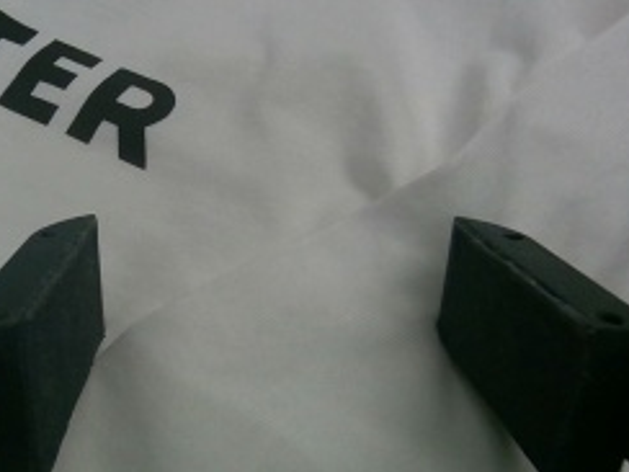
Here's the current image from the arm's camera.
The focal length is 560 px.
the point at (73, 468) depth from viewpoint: 89mm
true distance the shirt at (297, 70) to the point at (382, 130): 27mm
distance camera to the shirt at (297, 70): 141mm
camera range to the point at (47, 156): 117mm
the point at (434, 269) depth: 111mm
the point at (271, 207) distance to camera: 121mm
